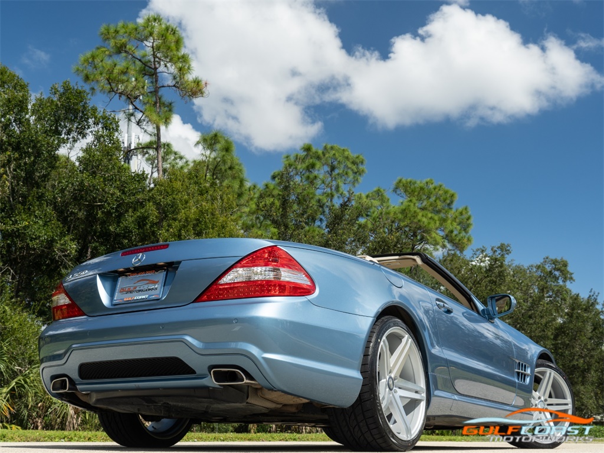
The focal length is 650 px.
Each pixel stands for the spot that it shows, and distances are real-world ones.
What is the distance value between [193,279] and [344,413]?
45.0 inches

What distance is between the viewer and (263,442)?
7.38 meters

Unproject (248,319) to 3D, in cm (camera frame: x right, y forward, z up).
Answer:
(-27, 324, -46)

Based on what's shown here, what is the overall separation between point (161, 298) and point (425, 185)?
127ft

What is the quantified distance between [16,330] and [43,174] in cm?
825

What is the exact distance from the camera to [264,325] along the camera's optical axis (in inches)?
127

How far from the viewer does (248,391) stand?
3402 mm

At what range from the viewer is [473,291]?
93.2ft

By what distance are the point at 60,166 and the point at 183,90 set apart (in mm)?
7163

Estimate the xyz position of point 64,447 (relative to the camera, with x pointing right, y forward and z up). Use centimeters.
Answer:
(-177, 487, -165)

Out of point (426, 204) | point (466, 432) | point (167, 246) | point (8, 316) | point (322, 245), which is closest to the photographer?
point (167, 246)

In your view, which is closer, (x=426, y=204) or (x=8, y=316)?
(x=8, y=316)

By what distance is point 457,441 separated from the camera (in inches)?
332

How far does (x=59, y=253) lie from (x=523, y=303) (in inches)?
916

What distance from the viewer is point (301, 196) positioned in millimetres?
31281

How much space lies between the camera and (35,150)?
2175 cm

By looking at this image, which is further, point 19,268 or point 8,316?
point 19,268

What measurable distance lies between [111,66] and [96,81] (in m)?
0.97

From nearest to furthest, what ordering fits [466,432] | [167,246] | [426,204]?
[167,246], [466,432], [426,204]

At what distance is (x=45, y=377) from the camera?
4.01 m

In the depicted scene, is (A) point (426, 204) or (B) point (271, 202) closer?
(B) point (271, 202)

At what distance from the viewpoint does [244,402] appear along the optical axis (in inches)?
133

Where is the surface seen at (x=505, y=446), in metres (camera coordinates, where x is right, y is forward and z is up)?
(2.00, 6.44, -2.17)
